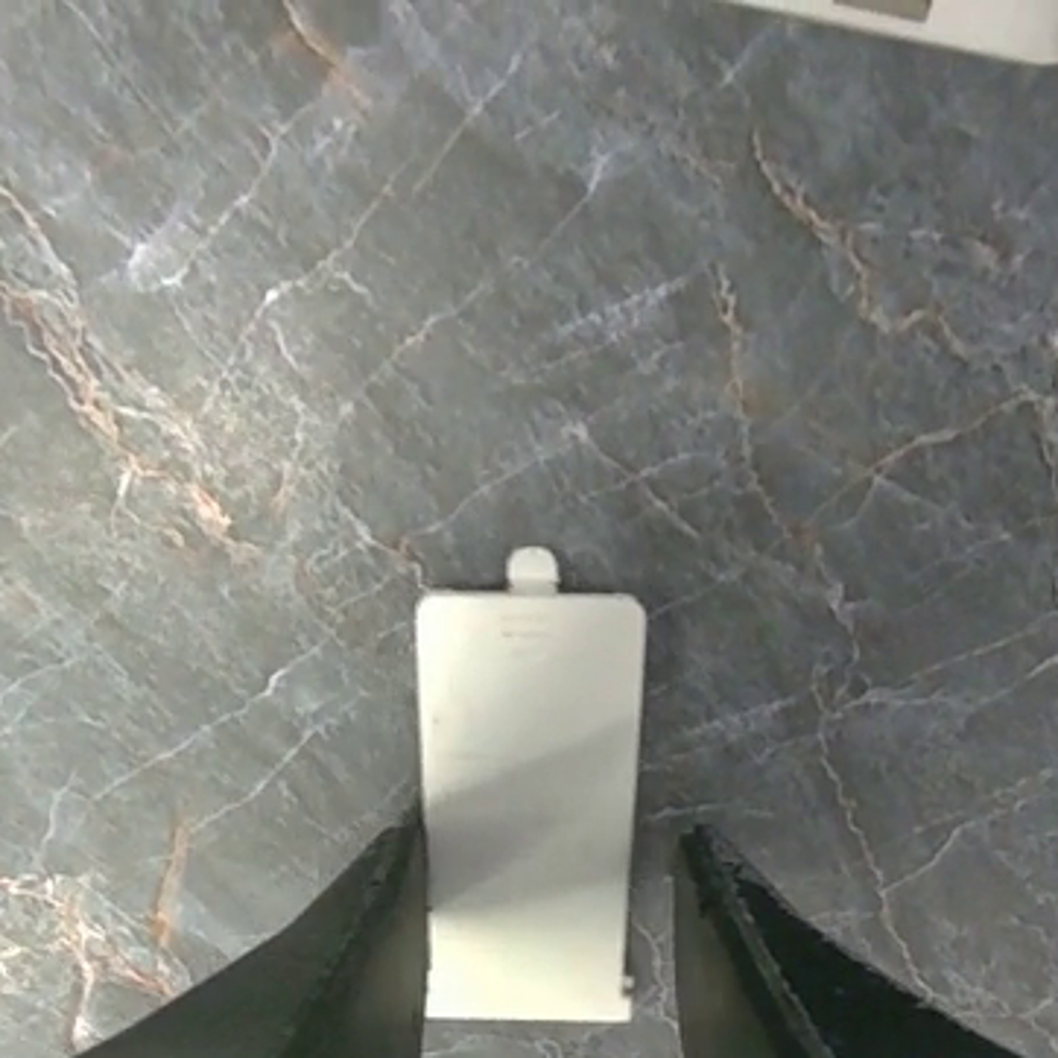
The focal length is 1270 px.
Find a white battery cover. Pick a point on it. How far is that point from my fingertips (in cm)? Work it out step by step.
Where the fingertips would meet: pixel (550, 848), depth ≈ 15.0 cm
White battery cover: pixel (530, 775), depth ≈ 14.3 cm
Ahead = object depth − fingertip depth = 14.3 − 15.0 = -0.7 cm
Right of the fingertips ≈ -0.2 cm
Down from the fingertips ≈ -0.9 cm
Distance = √(ahead² + right² + down²) = √((-0.7)² + (-0.2)² + (-0.9)²) = 1.2 cm
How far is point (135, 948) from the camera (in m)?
0.161
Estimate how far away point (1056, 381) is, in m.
0.121
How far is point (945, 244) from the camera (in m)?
0.114
